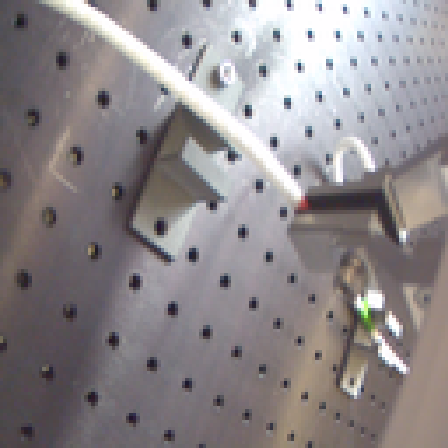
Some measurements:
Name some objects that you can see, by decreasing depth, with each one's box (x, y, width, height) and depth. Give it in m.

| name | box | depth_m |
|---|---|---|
| gray metal bracket | [340, 322, 31, 77] | 0.287 |
| gray metal bracket | [130, 46, 112, 213] | 0.173 |

